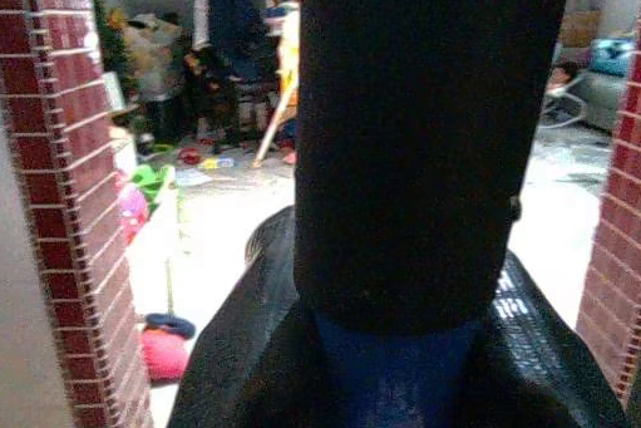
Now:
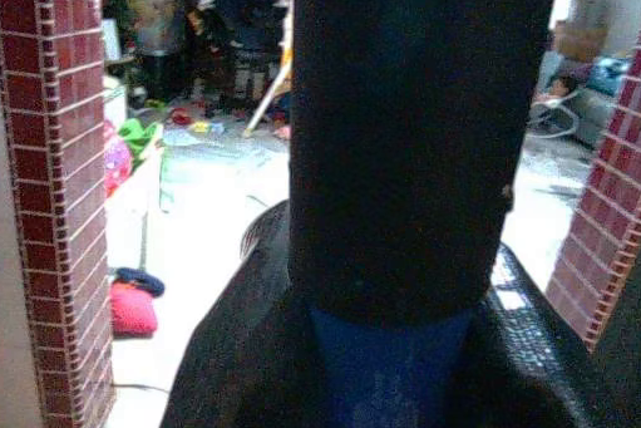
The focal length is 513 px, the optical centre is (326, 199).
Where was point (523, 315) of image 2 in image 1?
on the gripper
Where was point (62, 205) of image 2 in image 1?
[83, 259]
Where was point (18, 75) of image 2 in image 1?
[27, 137]
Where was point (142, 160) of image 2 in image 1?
[157, 203]
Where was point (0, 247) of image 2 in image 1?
[28, 310]
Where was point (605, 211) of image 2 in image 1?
[635, 191]
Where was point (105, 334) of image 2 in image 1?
[142, 383]
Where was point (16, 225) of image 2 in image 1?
[42, 285]
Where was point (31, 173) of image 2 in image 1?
[51, 231]
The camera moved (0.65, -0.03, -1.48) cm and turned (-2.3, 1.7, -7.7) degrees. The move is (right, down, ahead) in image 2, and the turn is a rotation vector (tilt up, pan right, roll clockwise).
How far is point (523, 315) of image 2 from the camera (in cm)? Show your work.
Match in image 1: it moves with the camera, so can't triangulate
Depth by eye: about 6.2 cm
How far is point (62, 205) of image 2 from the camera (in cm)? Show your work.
Match in image 1: (83, 259)
Lens distortion: small
Without the rotation = (83, 259) rotated by (2.3, -1.7, 7.7) degrees = (60, 205)
Disparity in x = 60 - 62 = -2 px, too small to triangulate
Depth by eye: about 74.3 cm
